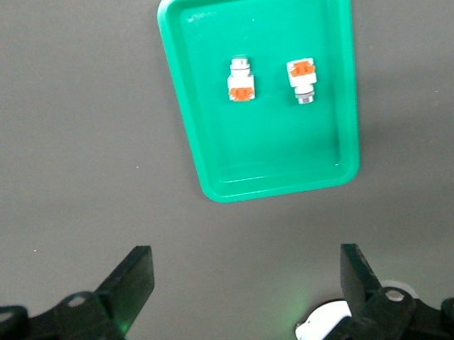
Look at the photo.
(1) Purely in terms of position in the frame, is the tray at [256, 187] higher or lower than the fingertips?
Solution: higher
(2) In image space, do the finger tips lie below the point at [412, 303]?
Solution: no
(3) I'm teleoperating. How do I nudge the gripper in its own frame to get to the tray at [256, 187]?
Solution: left: 0.009 meters, down: 0.043 meters and forward: 0.378 meters
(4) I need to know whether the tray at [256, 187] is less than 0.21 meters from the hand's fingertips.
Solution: no
